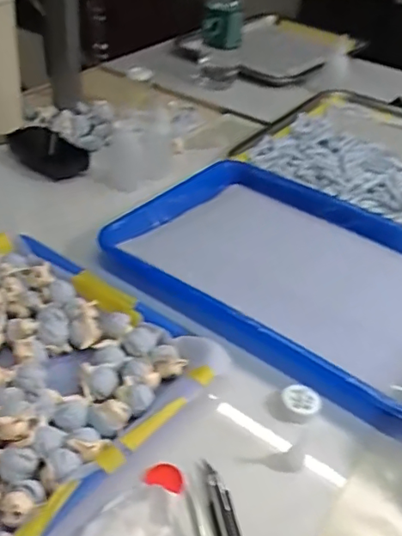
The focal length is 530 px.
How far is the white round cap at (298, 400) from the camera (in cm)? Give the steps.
Opposite edges: (280, 399), (321, 399)
Real size: about 3.1 cm
Size in pixels = 321 - 280 = 41 px
Depth = focal length * real size / size in pixels = 530 * 3.1 / 41 = 40.1 cm
